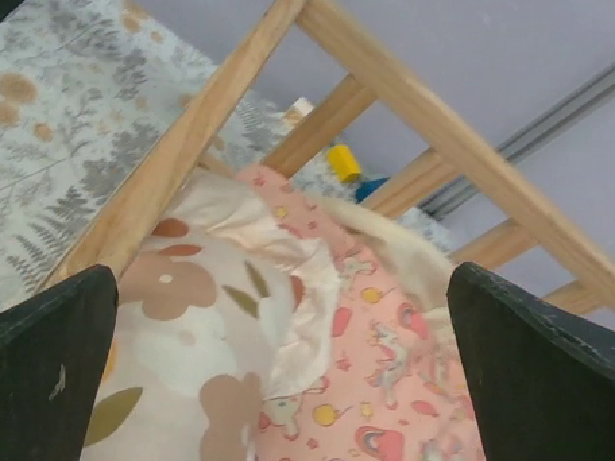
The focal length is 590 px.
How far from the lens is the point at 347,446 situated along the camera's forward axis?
0.35 metres

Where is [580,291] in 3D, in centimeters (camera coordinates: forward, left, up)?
(49.5, -22.6, -5.1)

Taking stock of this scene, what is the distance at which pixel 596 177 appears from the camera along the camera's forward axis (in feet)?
2.60

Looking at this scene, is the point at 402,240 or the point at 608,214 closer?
the point at 402,240

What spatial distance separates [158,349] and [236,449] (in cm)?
6.5

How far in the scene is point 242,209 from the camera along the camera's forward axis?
1.425ft

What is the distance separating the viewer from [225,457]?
11.63 inches

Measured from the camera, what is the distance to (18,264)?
0.47 meters

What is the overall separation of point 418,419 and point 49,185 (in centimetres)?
38.0

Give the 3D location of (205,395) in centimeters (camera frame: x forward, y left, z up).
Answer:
(30.0, 5.2, -8.4)

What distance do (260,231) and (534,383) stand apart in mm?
334

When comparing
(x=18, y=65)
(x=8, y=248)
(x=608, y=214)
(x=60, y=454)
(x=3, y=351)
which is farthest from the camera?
(x=608, y=214)

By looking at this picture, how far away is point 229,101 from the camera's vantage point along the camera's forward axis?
9.96 inches

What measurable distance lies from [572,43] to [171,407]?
0.75m

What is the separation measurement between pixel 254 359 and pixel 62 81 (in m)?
0.42

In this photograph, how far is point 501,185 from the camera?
17.39 inches

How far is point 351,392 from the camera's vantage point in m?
0.38

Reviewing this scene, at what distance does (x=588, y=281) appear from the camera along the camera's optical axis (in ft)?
1.58

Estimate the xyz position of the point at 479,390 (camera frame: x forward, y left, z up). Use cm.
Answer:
(12.9, -3.7, -3.4)

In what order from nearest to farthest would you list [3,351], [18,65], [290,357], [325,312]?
[3,351] < [290,357] < [325,312] < [18,65]

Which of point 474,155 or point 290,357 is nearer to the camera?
point 290,357

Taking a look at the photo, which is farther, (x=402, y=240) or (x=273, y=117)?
(x=273, y=117)

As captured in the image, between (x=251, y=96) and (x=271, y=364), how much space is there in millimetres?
540
